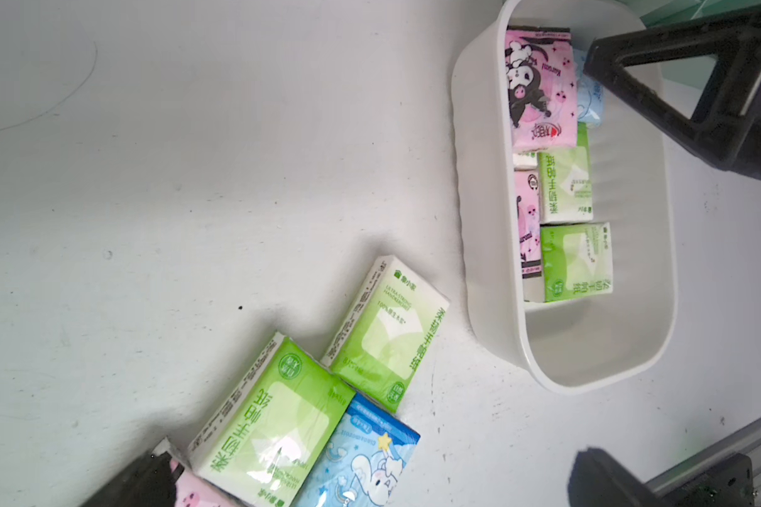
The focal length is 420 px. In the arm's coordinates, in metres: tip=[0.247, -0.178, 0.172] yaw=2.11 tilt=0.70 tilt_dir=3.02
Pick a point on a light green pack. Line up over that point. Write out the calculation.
Light green pack: pixel (376, 353)
Where the gripper would land: (242, 344)
Gap right in the picture ≈ 0.071 m
Gap up in the picture ≈ -0.006 m
Picture right, in the arm's axes = (cos(yaw), sin(yaw)) = (cos(2.11), sin(2.11)) = (-0.513, 0.858)
Picture up, in the arm's axes = (-sin(yaw), cos(yaw)) = (-0.858, -0.513)
Move = gap right × picture right + gap up × picture up = 0.071 × (-0.513, 0.858) + (-0.006) × (-0.858, -0.513) = (-0.031, 0.064) m
New position = tip + move = (0.247, -0.178) + (-0.031, 0.064) = (0.216, -0.114) m
Distance to move = √((-0.031)² + 0.064²) = 0.071 m
Already lined up (within 0.02 m)? 0.071 ≥ 0.02, so no
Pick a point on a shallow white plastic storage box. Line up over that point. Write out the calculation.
Shallow white plastic storage box: pixel (585, 327)
Where the gripper would land: (242, 344)
Gap right in the picture ≈ 0.274 m
Gap up in the picture ≈ -0.009 m, ignoring height (the point only appears above the landing spot because of the viewpoint)
Picture right, in the arm's axes = (cos(yaw), sin(yaw)) = (cos(2.11), sin(2.11)) = (-0.513, 0.858)
Picture up, in the arm's axes = (-sin(yaw), cos(yaw)) = (-0.858, -0.513)
Move = gap right × picture right + gap up × picture up = 0.274 × (-0.513, 0.858) + (-0.009) × (-0.858, -0.513) = (-0.133, 0.240) m
New position = tip + move = (0.247, -0.178) + (-0.133, 0.240) = (0.114, 0.062) m
Distance to move = √((-0.133)² + 0.240²) = 0.274 m
Already lined up (within 0.02 m)? 0.274 ≥ 0.02, so no
